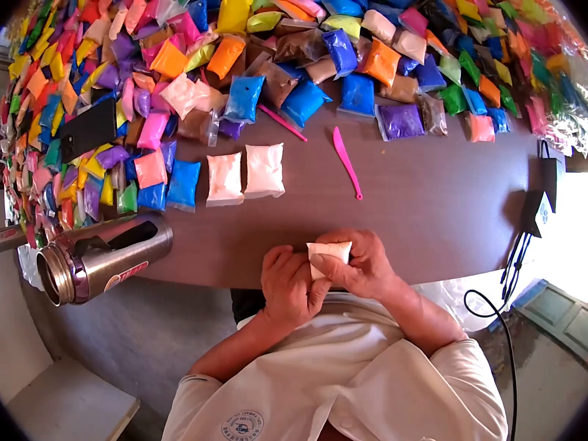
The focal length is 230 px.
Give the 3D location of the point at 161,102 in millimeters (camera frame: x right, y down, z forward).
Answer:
(-202, -178, 265)

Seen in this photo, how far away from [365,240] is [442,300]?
1.350ft

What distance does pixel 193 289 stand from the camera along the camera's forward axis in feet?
3.068

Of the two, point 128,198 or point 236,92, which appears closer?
point 236,92

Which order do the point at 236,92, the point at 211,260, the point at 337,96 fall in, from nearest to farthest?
1. the point at 236,92
2. the point at 337,96
3. the point at 211,260

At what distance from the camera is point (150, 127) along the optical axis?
26.9 cm

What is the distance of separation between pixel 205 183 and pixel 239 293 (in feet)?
0.752

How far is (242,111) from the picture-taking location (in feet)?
0.848

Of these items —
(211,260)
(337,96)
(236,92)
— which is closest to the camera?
(236,92)

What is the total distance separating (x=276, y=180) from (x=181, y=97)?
18.3 cm

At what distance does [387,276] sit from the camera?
0.258m

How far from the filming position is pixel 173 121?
283mm

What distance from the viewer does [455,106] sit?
257 mm

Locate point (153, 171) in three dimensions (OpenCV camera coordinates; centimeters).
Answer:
(-20.4, -7.1, 27.7)

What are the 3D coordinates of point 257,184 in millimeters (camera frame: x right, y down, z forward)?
(-48, -47, 292)

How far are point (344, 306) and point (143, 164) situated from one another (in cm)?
39.1

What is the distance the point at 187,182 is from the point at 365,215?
258 millimetres

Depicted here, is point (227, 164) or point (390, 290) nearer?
point (390, 290)

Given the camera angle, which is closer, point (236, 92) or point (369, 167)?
point (236, 92)

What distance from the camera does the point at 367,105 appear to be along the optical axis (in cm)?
27.3

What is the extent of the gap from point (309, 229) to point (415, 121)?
224 millimetres

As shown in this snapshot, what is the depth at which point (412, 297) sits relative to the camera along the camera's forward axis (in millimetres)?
266

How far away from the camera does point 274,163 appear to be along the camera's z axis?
288 mm
